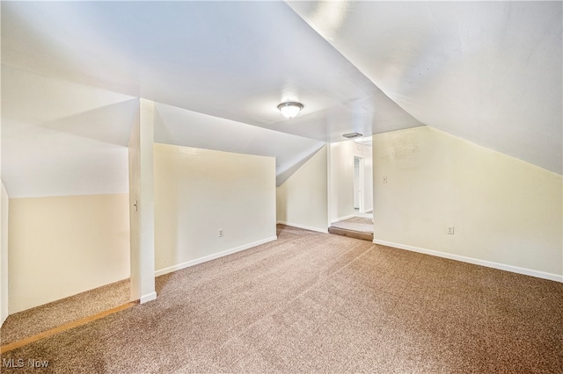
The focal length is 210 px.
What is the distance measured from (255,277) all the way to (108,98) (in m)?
2.44

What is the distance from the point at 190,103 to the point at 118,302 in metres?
2.49

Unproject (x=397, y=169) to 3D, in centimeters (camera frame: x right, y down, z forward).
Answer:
(201, -31, 364)

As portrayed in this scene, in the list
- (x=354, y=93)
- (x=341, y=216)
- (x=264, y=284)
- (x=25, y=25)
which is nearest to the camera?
(x=25, y=25)

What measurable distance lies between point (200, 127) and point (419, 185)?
3467mm

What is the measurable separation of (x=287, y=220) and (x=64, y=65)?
4.71 m

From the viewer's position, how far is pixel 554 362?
1365 millimetres

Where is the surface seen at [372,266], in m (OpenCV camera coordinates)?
(1.27, 1.11, 2.92)

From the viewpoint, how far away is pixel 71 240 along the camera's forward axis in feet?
8.57

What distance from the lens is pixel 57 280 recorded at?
254 cm

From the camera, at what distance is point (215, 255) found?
3.32 metres

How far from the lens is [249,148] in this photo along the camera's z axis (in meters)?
3.62

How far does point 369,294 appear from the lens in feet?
7.27

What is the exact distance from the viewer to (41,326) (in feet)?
6.70

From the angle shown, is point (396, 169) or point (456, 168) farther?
point (396, 169)

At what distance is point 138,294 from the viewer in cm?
216

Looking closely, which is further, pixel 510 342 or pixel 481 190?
pixel 481 190

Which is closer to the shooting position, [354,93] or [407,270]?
[354,93]

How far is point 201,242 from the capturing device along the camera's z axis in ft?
10.4

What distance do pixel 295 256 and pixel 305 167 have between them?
2.35m

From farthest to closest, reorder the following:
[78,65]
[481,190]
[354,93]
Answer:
[481,190] > [354,93] > [78,65]

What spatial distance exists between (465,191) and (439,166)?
492 millimetres

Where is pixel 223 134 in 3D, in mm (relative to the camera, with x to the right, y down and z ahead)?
(-839, -762, 3049)
